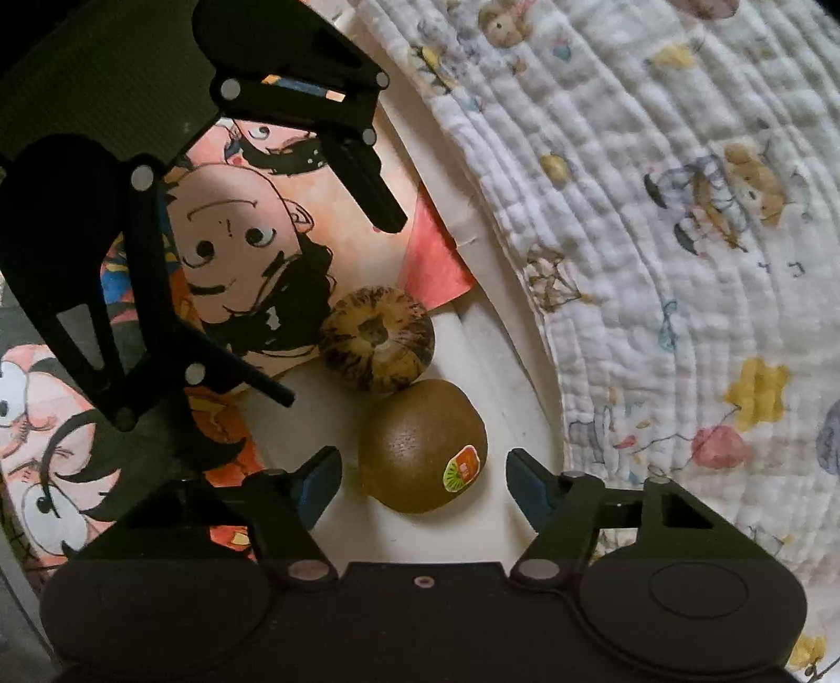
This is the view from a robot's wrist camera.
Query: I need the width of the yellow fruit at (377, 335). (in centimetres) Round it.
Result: Roughly 5 cm
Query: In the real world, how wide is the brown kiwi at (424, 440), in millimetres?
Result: Roughly 61 mm
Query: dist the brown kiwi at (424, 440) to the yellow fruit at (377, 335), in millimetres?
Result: Roughly 48 mm
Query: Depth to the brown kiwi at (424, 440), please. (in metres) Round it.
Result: Roughly 0.16 m
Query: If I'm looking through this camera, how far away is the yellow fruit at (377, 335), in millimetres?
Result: Roughly 164 mm
